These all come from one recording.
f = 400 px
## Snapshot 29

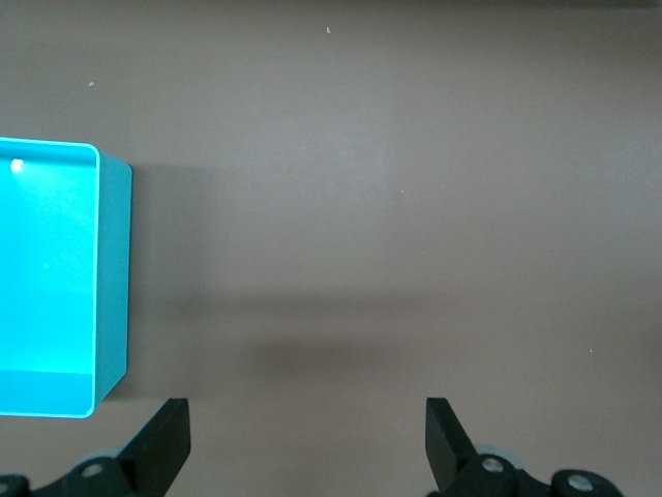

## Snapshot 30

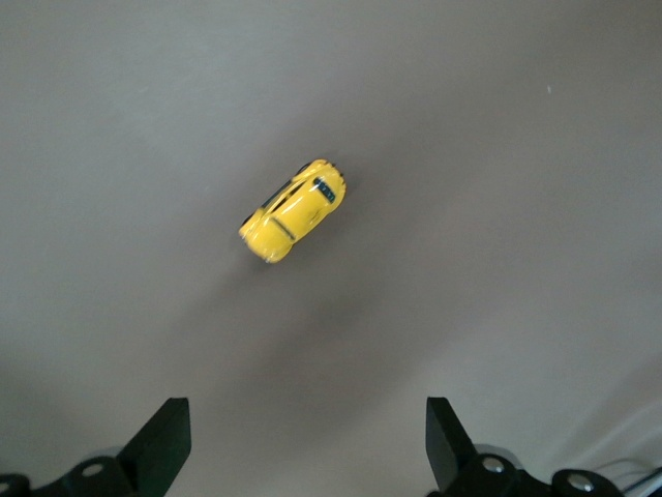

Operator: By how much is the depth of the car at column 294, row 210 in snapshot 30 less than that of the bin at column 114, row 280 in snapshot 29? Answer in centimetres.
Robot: 15.9 cm.
